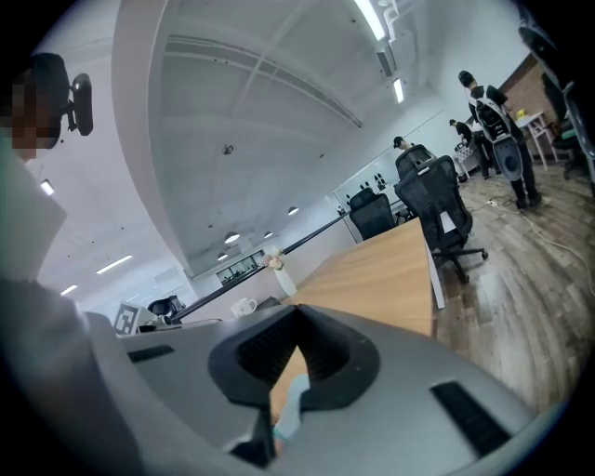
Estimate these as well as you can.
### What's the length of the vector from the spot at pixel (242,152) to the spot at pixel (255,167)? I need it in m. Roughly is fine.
0.8 meters

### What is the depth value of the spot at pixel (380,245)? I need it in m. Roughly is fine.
0.8 meters

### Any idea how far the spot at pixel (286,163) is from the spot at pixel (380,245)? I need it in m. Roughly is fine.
4.4 meters

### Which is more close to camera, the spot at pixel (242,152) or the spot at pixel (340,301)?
the spot at pixel (340,301)

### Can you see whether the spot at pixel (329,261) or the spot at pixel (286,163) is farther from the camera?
the spot at pixel (286,163)

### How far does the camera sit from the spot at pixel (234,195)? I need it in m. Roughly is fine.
4.3 meters

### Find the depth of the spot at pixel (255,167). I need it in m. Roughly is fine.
3.7 meters

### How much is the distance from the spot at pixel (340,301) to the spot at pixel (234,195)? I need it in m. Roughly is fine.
4.6 meters

